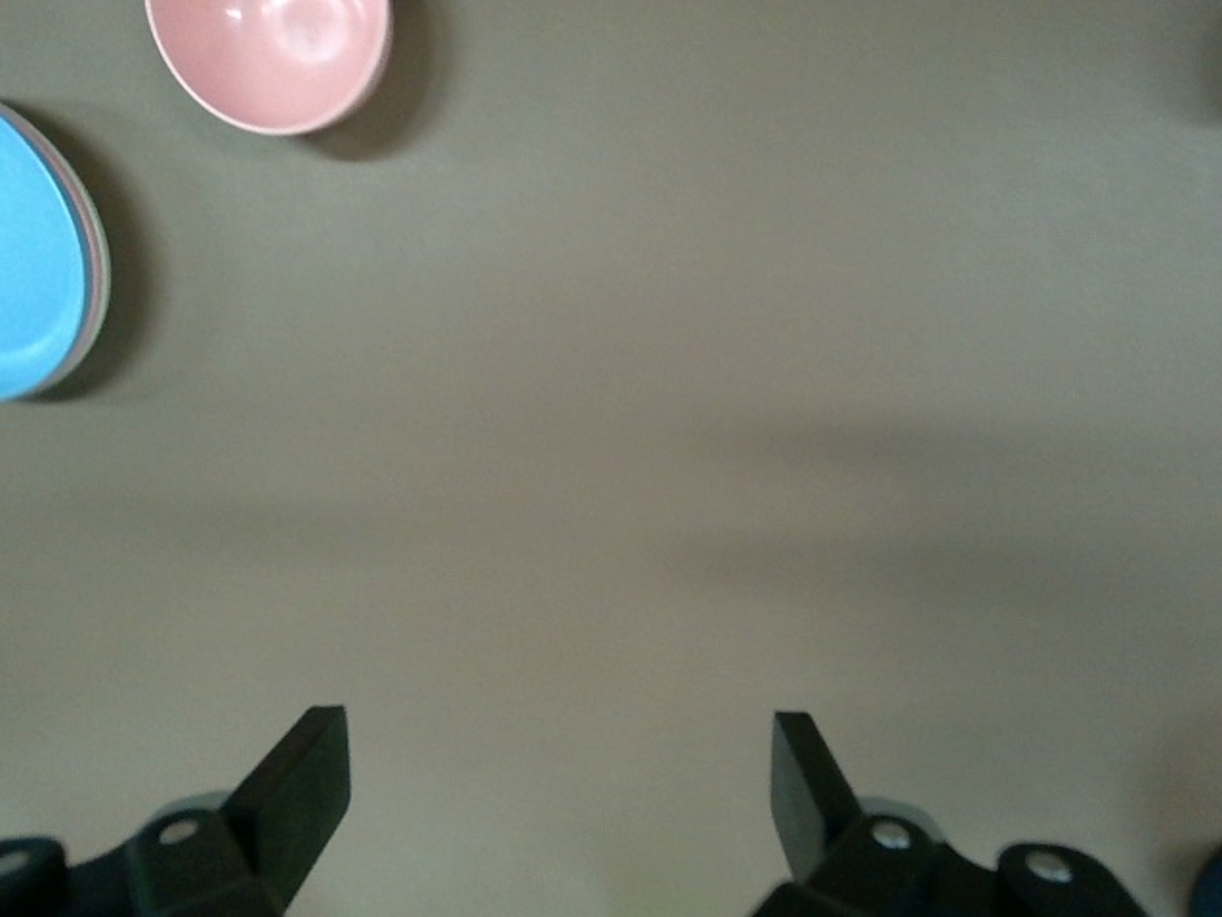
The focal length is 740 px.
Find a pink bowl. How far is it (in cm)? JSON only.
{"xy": [270, 65], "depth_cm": 45.2}
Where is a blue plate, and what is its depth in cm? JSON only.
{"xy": [44, 243], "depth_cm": 47.6}
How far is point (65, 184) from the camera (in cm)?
45.2
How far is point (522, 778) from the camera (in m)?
0.584
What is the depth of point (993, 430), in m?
0.496
